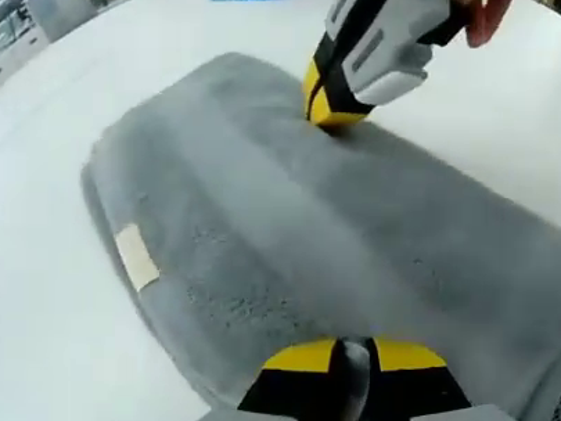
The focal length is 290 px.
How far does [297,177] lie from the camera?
0.518 ft

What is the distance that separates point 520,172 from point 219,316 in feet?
0.721

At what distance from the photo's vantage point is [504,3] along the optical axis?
0.088 metres

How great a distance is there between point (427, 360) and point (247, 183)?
0.123 metres

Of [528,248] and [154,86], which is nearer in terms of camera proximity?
[528,248]

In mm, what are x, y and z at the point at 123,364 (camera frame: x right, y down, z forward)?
(-89, 78, 125)

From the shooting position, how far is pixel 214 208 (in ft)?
0.512

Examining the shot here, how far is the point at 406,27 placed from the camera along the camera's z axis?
0.274ft

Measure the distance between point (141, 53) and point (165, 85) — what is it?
14.7 cm

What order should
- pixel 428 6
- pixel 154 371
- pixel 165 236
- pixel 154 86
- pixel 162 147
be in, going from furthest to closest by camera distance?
pixel 154 86 > pixel 162 147 > pixel 165 236 > pixel 154 371 > pixel 428 6

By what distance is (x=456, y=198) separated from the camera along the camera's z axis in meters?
0.138

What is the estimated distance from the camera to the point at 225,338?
0.119 m

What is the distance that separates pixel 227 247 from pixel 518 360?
149 mm

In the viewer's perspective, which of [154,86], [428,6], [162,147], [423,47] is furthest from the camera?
[154,86]

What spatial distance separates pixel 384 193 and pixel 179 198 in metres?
0.114

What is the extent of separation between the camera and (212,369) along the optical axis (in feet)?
0.368

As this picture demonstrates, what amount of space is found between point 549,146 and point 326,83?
21.3 cm

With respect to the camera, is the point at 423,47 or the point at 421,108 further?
the point at 421,108

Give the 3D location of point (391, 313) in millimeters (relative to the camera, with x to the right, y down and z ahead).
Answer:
(46, 44, 114)

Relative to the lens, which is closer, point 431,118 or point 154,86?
point 431,118

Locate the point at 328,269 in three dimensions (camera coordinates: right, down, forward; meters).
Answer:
(0.021, 0.026, 0.129)

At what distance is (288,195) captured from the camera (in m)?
0.153

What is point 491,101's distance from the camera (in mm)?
213
